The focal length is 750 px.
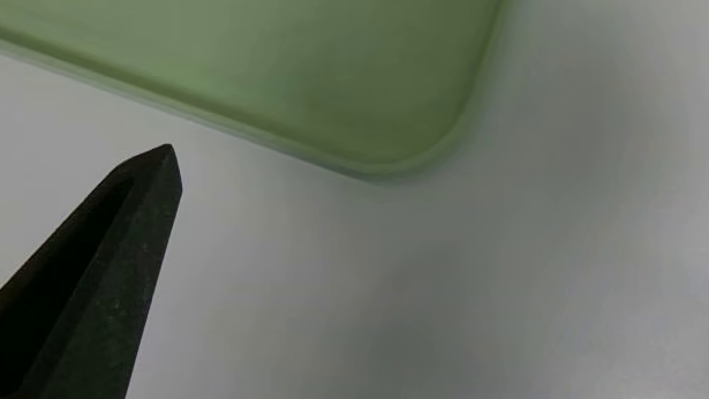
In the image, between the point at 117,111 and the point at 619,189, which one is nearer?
the point at 619,189

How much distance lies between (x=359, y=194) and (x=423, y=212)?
24mm

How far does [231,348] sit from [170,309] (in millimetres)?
28

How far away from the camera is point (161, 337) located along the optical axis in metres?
0.28

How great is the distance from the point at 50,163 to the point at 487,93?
168mm

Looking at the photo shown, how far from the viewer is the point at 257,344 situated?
0.27m

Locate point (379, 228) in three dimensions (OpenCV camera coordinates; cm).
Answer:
(0.9, 1.0, 25.9)

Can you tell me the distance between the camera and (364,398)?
0.847ft

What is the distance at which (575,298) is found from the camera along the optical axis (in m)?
0.24

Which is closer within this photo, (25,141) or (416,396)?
(416,396)

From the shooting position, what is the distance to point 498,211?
0.815 feet

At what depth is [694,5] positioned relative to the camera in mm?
234

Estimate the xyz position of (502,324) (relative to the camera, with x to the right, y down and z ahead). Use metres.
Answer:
(0.049, 0.042, 0.247)

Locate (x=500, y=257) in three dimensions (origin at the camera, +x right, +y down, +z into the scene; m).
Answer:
(0.049, 0.019, 0.247)

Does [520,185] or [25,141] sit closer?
[520,185]

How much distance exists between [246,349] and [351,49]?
0.11m

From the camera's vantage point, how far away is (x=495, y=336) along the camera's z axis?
247mm

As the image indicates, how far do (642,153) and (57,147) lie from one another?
21.4cm

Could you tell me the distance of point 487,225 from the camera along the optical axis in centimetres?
24.9

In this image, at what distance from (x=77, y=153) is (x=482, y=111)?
0.15m

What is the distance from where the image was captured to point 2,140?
0.30 metres
